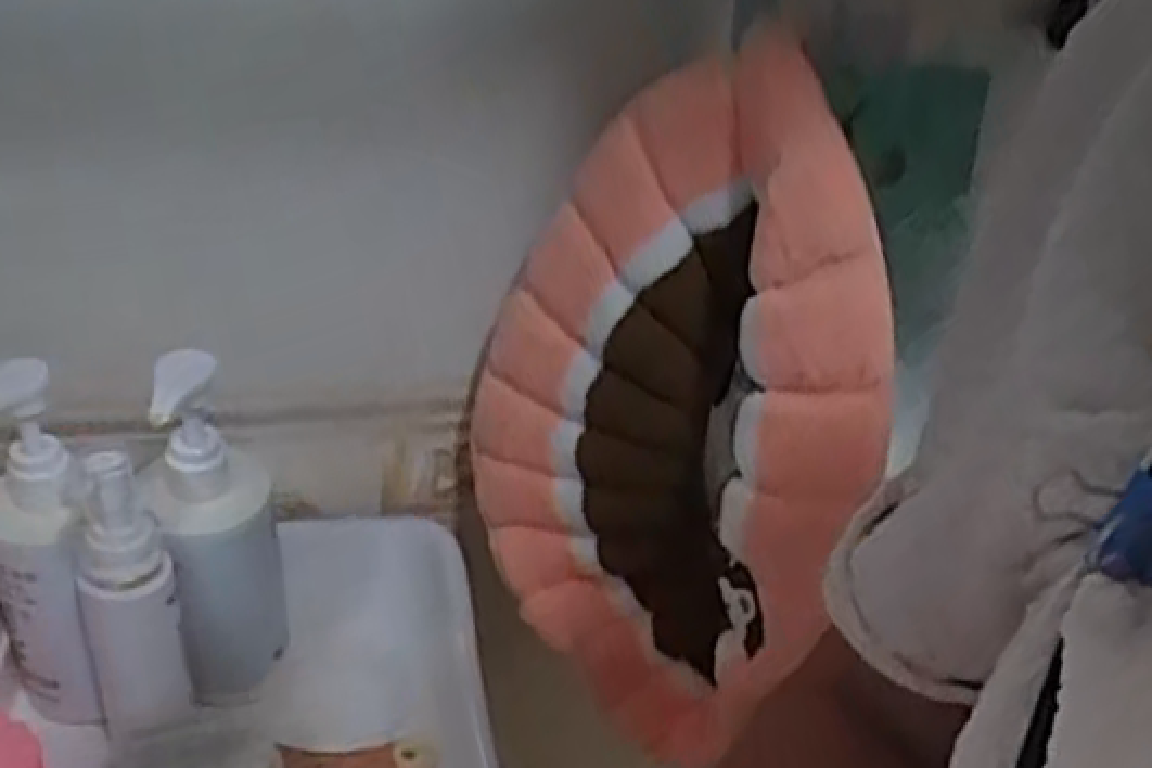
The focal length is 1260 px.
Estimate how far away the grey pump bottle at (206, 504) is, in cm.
62.3
